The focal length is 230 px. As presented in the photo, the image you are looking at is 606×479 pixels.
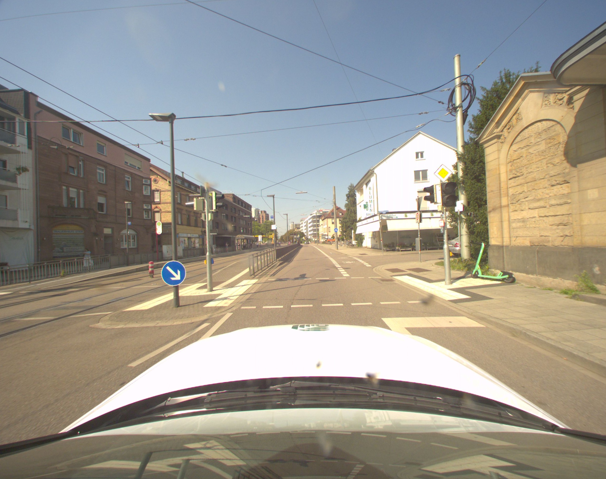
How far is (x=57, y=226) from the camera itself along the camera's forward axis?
20982mm

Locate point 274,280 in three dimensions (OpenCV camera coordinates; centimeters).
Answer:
(-124, 161, 869)

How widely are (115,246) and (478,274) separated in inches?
1373

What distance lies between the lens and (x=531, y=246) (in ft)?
19.6

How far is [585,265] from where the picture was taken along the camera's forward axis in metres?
4.71

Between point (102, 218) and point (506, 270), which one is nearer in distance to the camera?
point (506, 270)

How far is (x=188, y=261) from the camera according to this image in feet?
18.1

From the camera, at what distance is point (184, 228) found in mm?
42862

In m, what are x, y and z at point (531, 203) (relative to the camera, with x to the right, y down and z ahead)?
(5.86, -0.88, 5.93)

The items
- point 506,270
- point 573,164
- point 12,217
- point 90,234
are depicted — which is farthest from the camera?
point 90,234

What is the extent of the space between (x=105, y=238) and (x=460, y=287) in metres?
35.0

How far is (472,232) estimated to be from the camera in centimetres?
992

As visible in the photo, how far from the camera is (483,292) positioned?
5762 mm

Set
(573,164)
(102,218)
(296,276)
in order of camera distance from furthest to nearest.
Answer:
(102,218) → (296,276) → (573,164)

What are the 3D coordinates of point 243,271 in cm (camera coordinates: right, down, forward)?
(-320, 166, 1143)

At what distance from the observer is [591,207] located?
15.1 ft

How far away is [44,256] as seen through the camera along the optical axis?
19.9 meters

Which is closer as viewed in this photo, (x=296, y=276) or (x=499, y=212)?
(x=499, y=212)

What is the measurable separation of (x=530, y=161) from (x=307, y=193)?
92.6ft

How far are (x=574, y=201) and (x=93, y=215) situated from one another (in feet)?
107

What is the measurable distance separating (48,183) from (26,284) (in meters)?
15.6

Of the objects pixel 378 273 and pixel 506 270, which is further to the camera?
pixel 378 273

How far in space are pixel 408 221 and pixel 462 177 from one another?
10966 millimetres
